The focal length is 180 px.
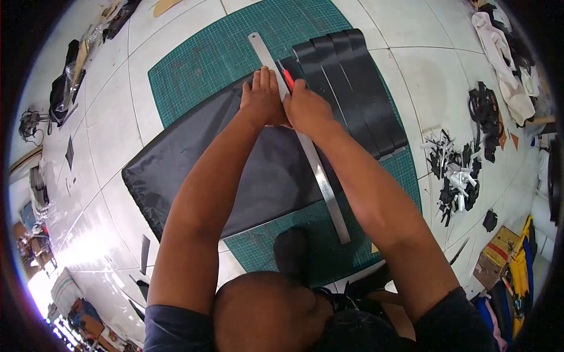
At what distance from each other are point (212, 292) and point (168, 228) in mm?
89

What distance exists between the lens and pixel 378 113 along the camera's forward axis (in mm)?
390

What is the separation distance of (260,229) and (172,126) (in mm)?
374

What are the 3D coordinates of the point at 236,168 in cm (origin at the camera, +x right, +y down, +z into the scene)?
(-7.1, -1.7, 25.1)

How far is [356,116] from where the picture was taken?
39.5 cm

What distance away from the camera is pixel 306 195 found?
0.447 metres

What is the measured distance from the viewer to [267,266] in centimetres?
50.4

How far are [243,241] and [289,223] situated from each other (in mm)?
147

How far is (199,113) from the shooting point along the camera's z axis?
0.397 m

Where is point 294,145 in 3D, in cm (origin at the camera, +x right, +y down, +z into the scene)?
(1.9, -8.3, 41.4)

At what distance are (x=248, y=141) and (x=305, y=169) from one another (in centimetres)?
19.3

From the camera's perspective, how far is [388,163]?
42.7 centimetres

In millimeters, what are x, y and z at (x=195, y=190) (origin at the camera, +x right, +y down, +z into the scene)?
(-111, 12, 202)

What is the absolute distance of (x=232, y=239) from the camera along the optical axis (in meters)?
0.492

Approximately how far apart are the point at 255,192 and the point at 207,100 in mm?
270

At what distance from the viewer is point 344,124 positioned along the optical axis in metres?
0.405

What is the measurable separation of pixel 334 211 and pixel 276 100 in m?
0.304

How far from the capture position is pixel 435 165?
42.4cm
